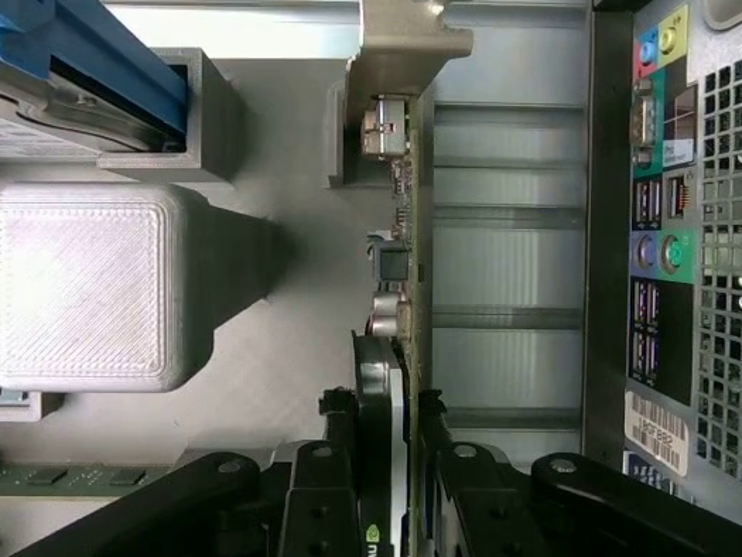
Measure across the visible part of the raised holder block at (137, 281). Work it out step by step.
True size ≈ 2.8 cm
Edge pixels: (137, 184), (137, 392)
Size in pixels = 392 - 184 = 208 px
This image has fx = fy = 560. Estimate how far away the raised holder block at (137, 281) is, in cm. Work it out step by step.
Distance from the camera = focal length * true size / size in pixels = 560 * 2.8 / 208 = 7.5 cm
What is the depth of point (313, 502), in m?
0.087
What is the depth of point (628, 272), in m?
0.201
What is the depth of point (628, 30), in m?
0.199
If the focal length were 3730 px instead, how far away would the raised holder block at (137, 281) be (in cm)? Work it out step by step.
Distance from the camera = focal length * true size / size in pixels = 3730 * 2.8 / 208 = 50.2 cm
